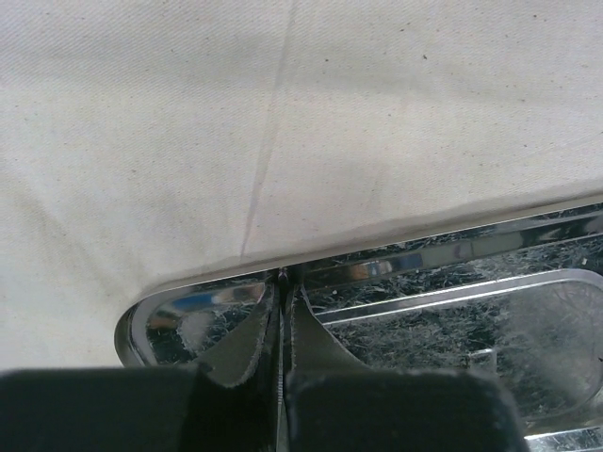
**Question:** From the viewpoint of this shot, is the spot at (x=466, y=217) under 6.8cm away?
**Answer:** Nope

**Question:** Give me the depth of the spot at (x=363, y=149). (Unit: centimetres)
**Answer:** 12.1

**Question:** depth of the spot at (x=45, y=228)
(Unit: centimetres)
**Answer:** 13.7

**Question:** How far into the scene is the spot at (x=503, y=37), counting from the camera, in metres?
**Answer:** 0.105

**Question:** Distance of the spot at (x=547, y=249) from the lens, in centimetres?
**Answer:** 13.7

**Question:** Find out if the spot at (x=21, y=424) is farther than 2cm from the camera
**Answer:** Yep

